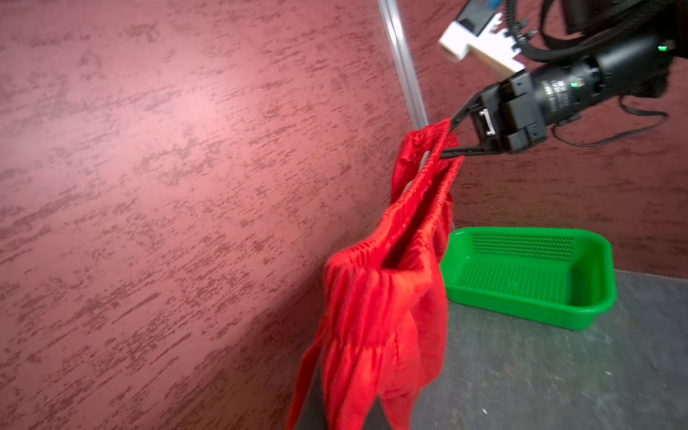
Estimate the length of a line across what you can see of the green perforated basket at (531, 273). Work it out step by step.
Real span ≈ 24.7 cm
Edge pixels: (527, 318), (530, 228)
Apparent span = √((530 − 527)² + (318 − 228)²) = 90 px
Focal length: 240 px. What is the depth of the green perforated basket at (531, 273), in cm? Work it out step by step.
Distance from the camera = focal length × real span / apparent span = 240 × 24.7 / 90 = 65.9 cm
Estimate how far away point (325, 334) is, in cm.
6.1
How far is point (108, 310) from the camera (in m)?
0.356
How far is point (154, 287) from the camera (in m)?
0.388
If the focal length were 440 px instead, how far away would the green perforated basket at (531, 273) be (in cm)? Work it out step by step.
Distance from the camera = focal length × real span / apparent span = 440 × 24.7 / 90 = 120.8 cm
